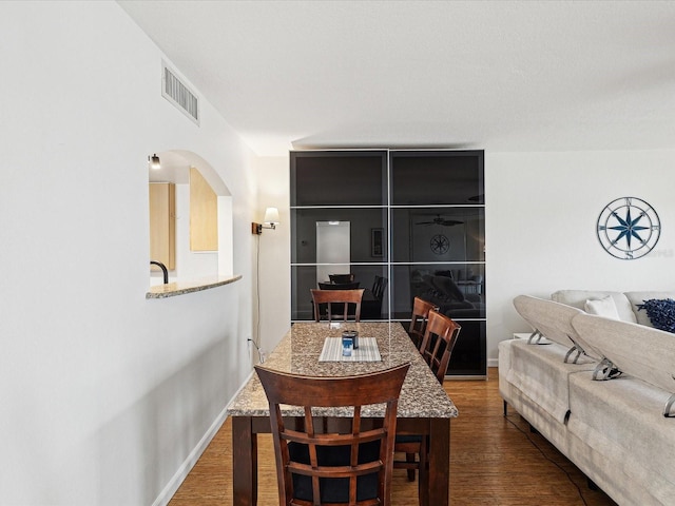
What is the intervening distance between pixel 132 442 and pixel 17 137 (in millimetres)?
1366

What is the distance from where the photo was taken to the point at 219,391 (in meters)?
3.25

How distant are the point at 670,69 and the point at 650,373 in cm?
193

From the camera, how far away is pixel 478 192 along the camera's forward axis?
438 centimetres

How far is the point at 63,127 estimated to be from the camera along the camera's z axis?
146 cm

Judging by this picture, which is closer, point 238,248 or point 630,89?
point 630,89

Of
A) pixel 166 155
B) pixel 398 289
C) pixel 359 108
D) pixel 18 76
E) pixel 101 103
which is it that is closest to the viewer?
pixel 18 76

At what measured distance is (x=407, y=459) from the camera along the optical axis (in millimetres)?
2355

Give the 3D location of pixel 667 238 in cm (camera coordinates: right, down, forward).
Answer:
(371, -16, 470)

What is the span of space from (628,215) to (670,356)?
3844mm

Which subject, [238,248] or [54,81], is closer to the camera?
[54,81]

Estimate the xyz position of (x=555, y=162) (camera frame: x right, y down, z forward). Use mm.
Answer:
(2492, -1032, 4770)

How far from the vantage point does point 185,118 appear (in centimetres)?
256

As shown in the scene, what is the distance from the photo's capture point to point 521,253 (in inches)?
189

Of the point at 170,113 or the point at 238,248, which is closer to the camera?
the point at 170,113

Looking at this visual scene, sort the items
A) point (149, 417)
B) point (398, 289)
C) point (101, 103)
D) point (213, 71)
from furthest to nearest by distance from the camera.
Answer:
point (398, 289) → point (213, 71) → point (149, 417) → point (101, 103)

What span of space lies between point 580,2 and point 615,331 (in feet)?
4.78

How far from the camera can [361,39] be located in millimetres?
2109

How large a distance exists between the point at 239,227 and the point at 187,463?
6.86 ft

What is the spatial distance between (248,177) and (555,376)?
326 centimetres

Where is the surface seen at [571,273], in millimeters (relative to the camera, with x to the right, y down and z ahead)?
(2662, 234, 4750)

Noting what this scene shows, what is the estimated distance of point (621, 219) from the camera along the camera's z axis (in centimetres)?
473

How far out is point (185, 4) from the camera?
71.1 inches
